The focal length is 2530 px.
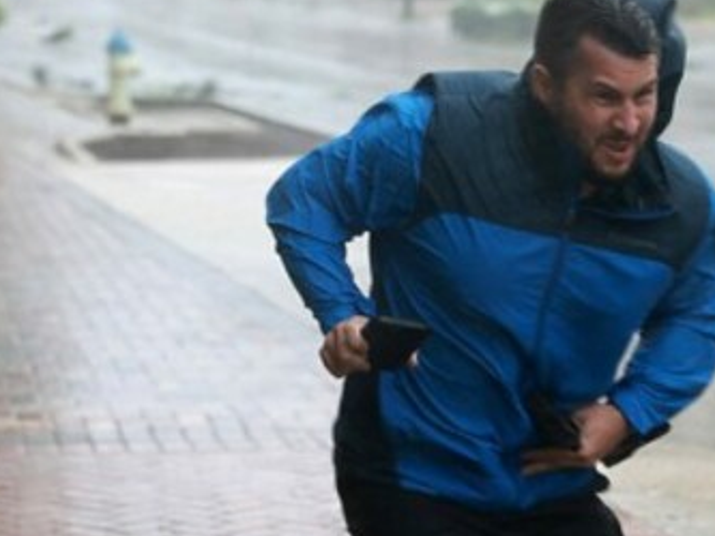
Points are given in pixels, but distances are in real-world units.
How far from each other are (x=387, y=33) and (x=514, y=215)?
152 feet

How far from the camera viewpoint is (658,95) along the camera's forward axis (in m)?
4.38

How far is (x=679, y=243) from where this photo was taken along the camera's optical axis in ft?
14.5

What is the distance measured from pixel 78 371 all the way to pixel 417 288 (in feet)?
22.6

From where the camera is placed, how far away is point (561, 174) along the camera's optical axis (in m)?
4.36

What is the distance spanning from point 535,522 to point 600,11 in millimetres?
895

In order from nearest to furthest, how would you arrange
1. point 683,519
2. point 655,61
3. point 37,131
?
point 655,61 → point 683,519 → point 37,131

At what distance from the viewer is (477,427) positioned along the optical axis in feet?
14.3

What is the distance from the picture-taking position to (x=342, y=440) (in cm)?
453

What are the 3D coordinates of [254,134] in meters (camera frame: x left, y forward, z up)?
(1.01, 24.95, 1.31)

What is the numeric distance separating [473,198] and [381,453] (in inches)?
18.8

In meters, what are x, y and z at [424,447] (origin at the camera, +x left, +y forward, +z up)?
(-0.12, 4.37, -0.31)

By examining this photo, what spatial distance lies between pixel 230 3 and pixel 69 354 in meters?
56.1

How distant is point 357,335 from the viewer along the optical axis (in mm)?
4167

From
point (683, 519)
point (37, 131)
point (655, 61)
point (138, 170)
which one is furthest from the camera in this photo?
point (37, 131)

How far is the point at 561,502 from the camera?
4.45 meters

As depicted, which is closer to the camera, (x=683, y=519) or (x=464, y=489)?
(x=464, y=489)

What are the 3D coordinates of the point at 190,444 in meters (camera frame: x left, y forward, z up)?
(0.64, 9.64, -0.67)

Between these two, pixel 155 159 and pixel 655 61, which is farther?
pixel 155 159

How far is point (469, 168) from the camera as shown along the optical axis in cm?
438

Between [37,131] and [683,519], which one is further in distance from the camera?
[37,131]

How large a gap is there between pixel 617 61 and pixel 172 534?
13.5ft

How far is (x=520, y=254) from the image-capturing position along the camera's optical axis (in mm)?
4316
